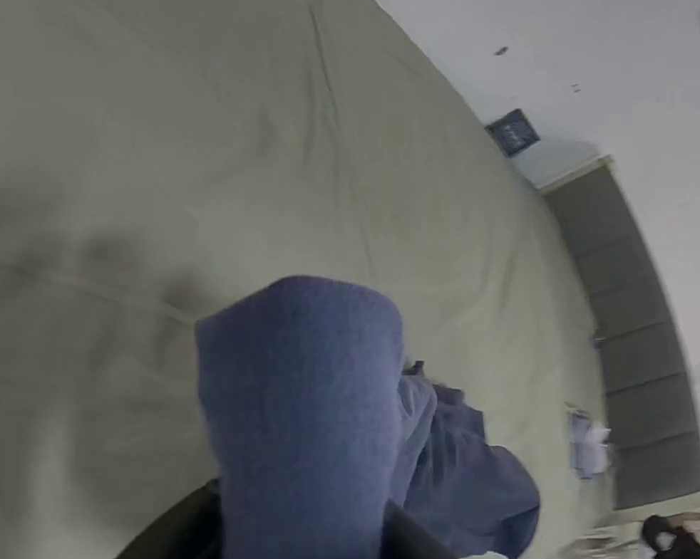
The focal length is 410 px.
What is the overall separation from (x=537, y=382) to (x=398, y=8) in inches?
39.12

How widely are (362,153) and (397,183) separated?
59 mm

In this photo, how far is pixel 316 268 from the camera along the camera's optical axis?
31.8 centimetres

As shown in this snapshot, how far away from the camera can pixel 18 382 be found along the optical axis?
14.4 cm

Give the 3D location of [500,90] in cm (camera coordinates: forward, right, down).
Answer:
(118.7, 50.5, -61.1)

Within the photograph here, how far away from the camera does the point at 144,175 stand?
0.235m

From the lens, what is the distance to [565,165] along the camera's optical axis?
4.714 ft

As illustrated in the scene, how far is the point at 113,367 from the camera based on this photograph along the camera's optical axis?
0.183m

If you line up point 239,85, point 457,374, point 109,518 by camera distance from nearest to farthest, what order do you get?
point 109,518 < point 239,85 < point 457,374

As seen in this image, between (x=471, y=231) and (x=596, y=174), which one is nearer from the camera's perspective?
(x=471, y=231)

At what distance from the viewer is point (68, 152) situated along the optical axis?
0.199 meters

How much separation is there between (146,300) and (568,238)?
4.406 feet

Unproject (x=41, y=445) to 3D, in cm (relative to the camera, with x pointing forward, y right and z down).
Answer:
(14.2, -14.3, 8.0)

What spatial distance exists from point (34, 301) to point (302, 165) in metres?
0.255

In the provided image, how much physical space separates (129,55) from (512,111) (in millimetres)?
1298

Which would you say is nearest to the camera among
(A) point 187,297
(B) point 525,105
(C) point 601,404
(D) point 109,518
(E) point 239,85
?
(D) point 109,518

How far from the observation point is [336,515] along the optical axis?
71mm

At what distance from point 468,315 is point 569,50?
109.5cm

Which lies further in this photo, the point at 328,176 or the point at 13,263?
the point at 328,176

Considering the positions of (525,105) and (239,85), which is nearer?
(239,85)

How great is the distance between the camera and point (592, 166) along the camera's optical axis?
4.460 feet

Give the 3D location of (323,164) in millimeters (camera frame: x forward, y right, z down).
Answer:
(380, -24, -111)

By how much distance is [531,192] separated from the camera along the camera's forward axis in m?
1.081
